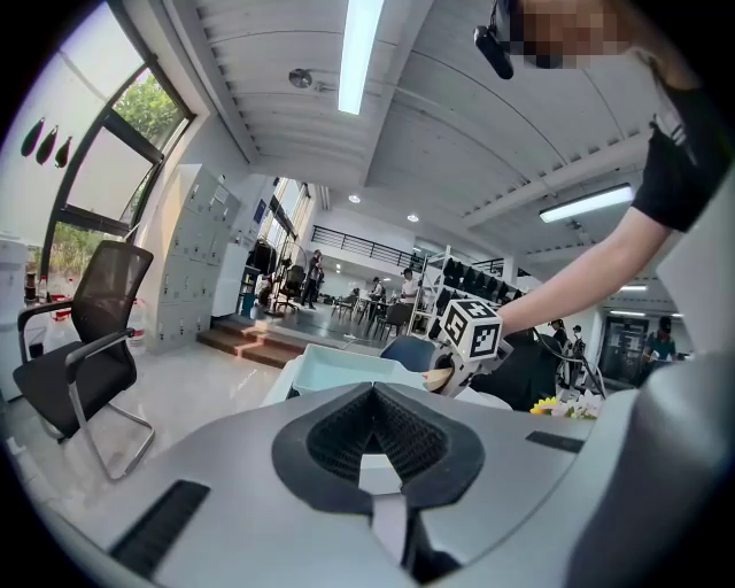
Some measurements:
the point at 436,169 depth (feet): 6
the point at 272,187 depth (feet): 10
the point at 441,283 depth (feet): 7
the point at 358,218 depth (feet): 16
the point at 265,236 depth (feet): 13
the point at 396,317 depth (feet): 10
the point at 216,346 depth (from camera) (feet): 5
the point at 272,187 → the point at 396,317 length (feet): 13
